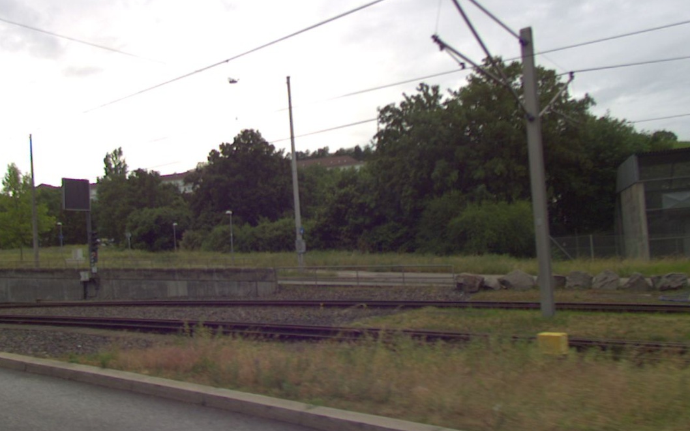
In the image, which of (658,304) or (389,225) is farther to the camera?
(389,225)

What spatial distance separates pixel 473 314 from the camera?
16142 mm

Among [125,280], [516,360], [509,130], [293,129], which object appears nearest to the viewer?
[516,360]

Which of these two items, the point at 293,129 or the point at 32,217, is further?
the point at 32,217

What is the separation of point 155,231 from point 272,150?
17.0 m

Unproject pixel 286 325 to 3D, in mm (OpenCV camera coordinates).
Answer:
(-1343, 2436, 14758)

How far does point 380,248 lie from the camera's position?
51754 millimetres

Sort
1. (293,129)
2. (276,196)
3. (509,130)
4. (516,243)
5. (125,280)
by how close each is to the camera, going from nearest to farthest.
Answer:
1. (125,280)
2. (293,129)
3. (516,243)
4. (509,130)
5. (276,196)

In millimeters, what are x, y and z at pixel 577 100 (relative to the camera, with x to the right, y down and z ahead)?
(16967, -8194, 51794)

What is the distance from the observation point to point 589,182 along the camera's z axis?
53.2m

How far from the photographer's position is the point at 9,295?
3782cm

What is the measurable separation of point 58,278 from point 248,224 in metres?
30.1

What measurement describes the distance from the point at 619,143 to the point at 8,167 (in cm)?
5373

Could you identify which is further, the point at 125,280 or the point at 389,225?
the point at 389,225

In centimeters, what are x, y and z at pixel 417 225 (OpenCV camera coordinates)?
(543, 77, 5122)

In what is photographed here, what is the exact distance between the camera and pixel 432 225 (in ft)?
154

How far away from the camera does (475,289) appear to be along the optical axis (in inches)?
918

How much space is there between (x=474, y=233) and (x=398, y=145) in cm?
1274

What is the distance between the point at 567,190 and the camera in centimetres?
5761

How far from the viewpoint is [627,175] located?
150 ft

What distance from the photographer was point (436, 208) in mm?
46213

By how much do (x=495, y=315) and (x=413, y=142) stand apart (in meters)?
36.6

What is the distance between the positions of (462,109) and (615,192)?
1370cm
